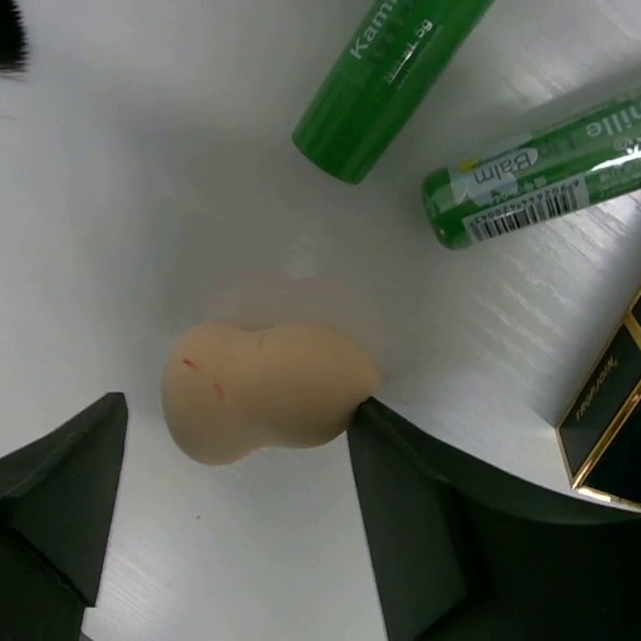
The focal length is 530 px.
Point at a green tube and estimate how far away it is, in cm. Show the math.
Pixel: (397, 60)
Edges: (349, 43), (423, 96)
Apparent span = √((423 - 349)² + (96 - 43)²) = 91 px
Actual span ≈ 1.8 cm
Depth = focal length × actual span / apparent span = 530 × 1.8 / 91 = 10.5 cm
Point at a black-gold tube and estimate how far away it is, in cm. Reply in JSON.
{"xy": [616, 401], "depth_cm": 11.3}
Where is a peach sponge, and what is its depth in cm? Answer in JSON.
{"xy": [263, 387], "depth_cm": 12.7}
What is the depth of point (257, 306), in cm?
15.1
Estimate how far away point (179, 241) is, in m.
0.148
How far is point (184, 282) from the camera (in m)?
0.154
